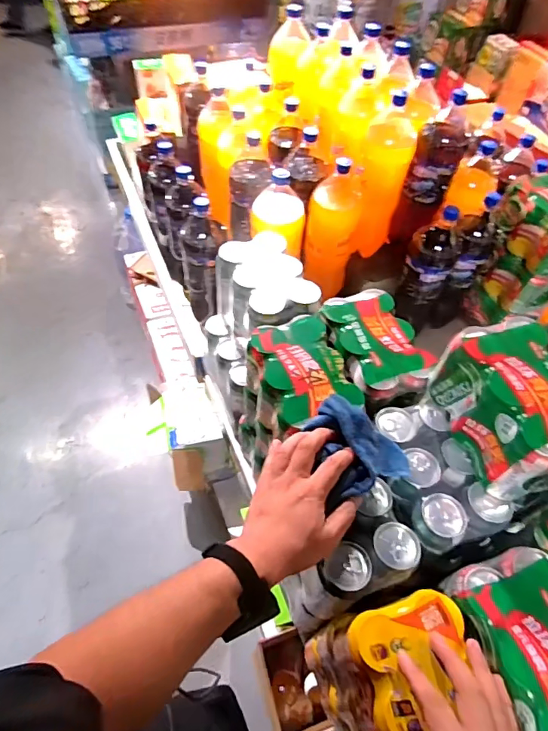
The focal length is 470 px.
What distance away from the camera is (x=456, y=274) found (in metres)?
1.098

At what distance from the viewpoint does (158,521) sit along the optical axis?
5.682 ft

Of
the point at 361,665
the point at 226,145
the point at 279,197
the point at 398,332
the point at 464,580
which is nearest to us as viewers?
the point at 361,665

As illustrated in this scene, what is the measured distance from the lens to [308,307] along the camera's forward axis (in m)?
0.780

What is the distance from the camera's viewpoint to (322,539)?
507mm

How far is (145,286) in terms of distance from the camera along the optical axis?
2.027 metres

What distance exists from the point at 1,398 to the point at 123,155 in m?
1.401

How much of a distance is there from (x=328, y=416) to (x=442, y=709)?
0.319 metres

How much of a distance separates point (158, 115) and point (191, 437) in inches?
38.59

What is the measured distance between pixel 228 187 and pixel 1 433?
171.7 cm

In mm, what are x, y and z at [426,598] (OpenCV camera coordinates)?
(166, 255, 504)

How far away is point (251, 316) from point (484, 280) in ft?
2.329

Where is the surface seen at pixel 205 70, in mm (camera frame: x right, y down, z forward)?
(-177, -754, 1229)

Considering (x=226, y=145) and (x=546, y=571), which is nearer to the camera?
(x=546, y=571)

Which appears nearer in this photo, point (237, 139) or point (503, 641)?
point (503, 641)

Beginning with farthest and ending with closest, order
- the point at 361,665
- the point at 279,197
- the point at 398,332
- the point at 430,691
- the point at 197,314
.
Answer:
the point at 197,314 > the point at 279,197 > the point at 398,332 > the point at 361,665 > the point at 430,691

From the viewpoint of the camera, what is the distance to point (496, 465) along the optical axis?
558mm

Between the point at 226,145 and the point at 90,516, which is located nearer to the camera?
the point at 226,145

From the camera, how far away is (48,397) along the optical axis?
2.308 meters

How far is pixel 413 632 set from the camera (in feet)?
1.586

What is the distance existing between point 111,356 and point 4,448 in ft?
2.297

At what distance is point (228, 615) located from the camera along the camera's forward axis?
0.445 m

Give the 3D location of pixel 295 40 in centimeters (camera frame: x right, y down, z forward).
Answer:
(5.2, -78.8, 117.5)
